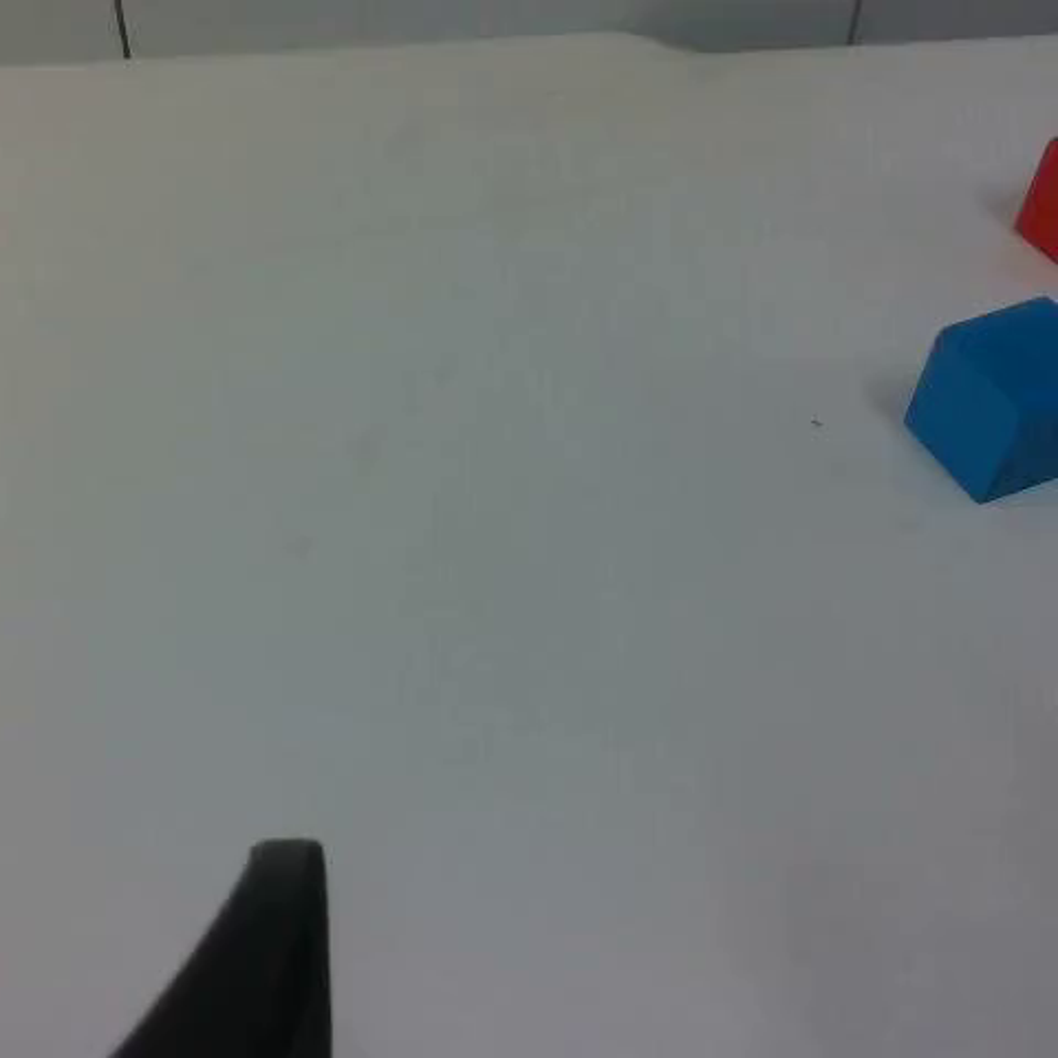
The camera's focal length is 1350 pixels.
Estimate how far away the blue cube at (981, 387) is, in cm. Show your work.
True size ≈ 6.9 cm
Edge pixels: (981, 316), (981, 501)
Apparent size = 501 − 316 = 185 px
Depth = focal length × true size ÷ apparent size = 1350 × 6.9 ÷ 185 = 50.4 cm
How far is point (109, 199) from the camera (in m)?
0.665
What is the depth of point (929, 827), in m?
0.432
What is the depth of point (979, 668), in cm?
47.0
